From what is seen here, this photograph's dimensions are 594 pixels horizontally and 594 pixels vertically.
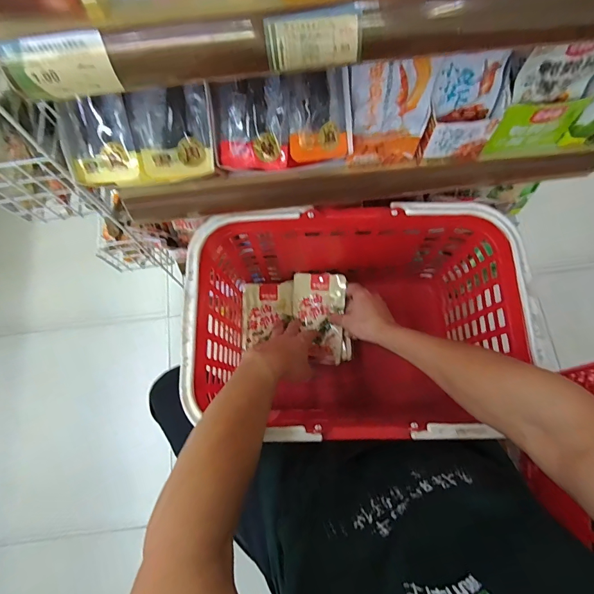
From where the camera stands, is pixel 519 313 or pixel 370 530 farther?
pixel 519 313

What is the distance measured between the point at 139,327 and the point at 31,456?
51.6 cm

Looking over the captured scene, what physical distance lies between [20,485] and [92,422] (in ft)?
0.873

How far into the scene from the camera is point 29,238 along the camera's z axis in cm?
123.1

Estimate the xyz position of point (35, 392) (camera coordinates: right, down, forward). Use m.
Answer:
(-0.866, 0.317, 1.260)

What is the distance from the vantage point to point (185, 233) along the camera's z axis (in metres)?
0.524

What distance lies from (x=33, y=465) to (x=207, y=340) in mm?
1096

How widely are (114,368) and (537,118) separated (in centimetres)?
131.3

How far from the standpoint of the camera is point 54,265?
1265 mm

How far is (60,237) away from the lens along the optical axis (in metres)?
1.244

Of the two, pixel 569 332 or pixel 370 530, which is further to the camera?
pixel 569 332

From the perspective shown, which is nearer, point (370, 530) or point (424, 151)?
point (370, 530)

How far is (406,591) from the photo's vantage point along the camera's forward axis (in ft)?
0.854

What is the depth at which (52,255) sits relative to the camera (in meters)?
1.258

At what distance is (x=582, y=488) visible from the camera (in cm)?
29.5

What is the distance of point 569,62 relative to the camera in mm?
354

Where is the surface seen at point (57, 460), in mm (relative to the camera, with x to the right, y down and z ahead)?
(-763, 520, 1208)

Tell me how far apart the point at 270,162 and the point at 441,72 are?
0.184 metres

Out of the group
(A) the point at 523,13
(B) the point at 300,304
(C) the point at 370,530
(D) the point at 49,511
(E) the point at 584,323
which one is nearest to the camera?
(A) the point at 523,13

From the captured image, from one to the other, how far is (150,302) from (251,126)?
3.418 feet

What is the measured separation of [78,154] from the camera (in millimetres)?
380

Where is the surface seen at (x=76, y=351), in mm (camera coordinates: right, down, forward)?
(-744, 185, 1285)

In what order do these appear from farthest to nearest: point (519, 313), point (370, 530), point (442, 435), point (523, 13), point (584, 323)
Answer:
point (584, 323), point (519, 313), point (442, 435), point (370, 530), point (523, 13)
